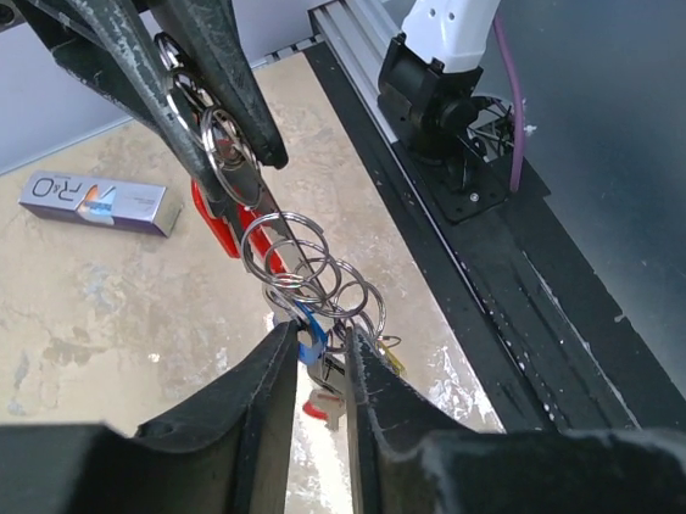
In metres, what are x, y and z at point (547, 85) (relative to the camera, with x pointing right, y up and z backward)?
(0.247, 0.207, -0.568)

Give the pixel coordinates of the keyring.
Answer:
(294, 235)

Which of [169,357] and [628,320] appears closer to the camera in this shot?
[628,320]

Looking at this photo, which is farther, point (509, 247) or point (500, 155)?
point (500, 155)

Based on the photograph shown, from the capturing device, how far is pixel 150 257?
21.89 inches

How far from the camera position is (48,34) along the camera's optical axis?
136 mm

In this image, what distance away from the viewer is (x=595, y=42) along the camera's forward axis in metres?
0.584

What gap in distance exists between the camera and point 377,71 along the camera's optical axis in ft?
2.034

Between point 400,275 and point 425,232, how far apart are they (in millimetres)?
59

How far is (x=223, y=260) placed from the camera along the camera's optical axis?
0.541 meters

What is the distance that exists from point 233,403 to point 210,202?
0.053m

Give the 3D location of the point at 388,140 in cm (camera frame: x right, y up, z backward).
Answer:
(5.5, 14.2, -57.8)

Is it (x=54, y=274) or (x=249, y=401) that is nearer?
(x=249, y=401)

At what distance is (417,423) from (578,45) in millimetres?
649

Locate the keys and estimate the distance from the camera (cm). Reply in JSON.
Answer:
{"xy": [305, 342], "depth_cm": 14.4}

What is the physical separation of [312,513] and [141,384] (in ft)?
0.717

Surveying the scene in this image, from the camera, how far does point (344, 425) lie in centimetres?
44.8

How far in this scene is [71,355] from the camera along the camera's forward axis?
520 mm

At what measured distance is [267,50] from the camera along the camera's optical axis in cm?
70.2
